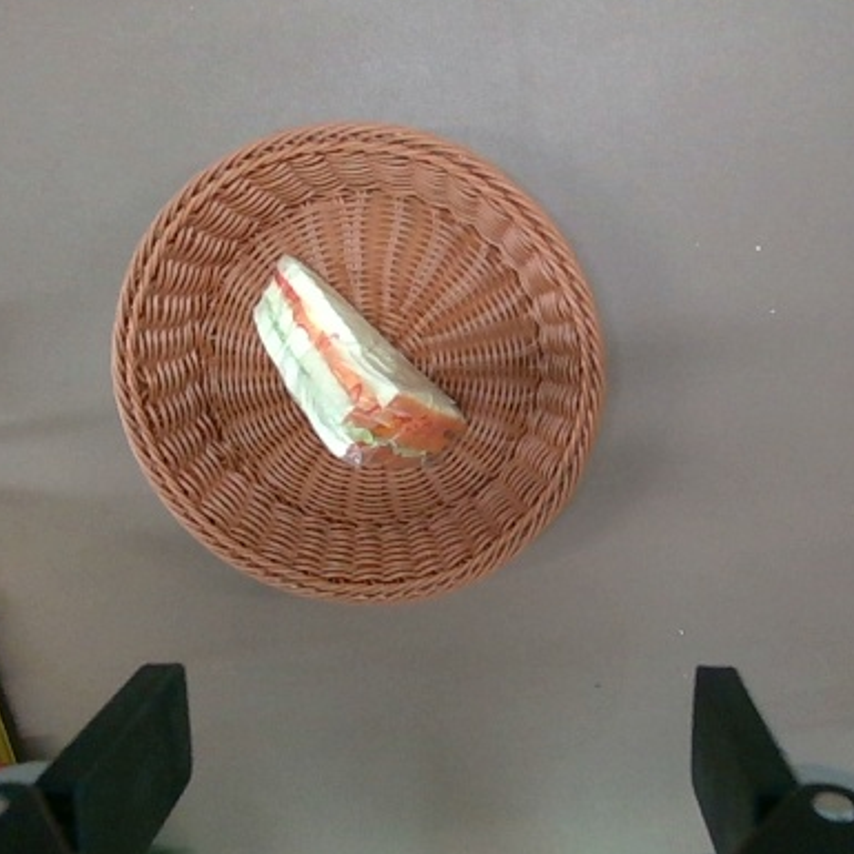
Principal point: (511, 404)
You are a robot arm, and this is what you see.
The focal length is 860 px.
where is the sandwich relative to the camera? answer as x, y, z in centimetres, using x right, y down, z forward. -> -8.6, -2.0, 45.8
